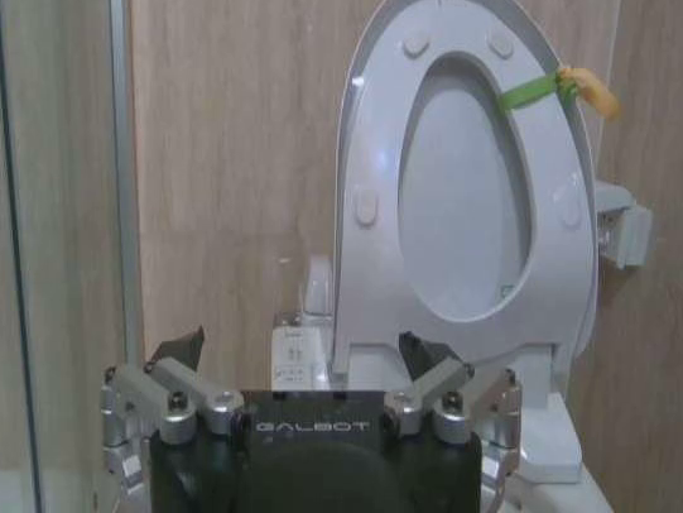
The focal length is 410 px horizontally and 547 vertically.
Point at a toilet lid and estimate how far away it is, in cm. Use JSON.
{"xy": [466, 250], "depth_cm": 65.9}
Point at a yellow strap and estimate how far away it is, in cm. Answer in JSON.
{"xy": [592, 90], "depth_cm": 58.3}
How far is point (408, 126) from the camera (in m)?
0.62
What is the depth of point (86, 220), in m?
0.79
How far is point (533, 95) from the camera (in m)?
0.61
